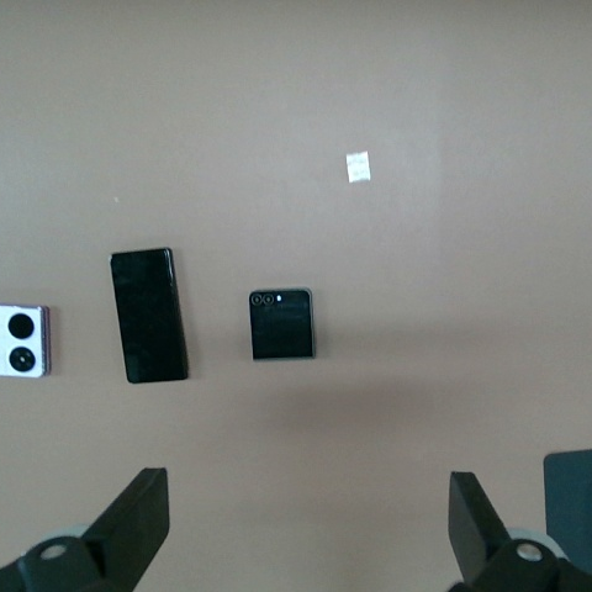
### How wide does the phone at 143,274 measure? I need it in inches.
Approximately 2.9 inches

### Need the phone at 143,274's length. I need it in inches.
Approximately 6.0 inches

